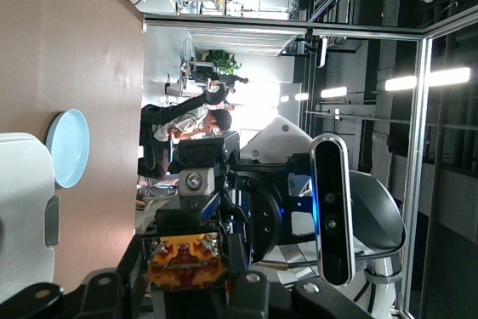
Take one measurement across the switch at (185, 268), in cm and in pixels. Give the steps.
Real span ≈ 2.3 cm
Opposite edges: (182, 235), (187, 287)
Span in the image = sqrt((187 - 182)^2 + (287 - 235)^2) = 52 px
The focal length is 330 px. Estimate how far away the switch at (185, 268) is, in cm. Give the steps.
Depth = focal length * real span / span in the image = 330 * 2.3 / 52 = 14.6 cm
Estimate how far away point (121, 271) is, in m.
0.124
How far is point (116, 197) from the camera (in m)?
1.200
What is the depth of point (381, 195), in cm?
36.4
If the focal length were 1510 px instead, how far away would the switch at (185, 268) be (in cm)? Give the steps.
Depth = focal length * real span / span in the image = 1510 * 2.3 / 52 = 66.8 cm
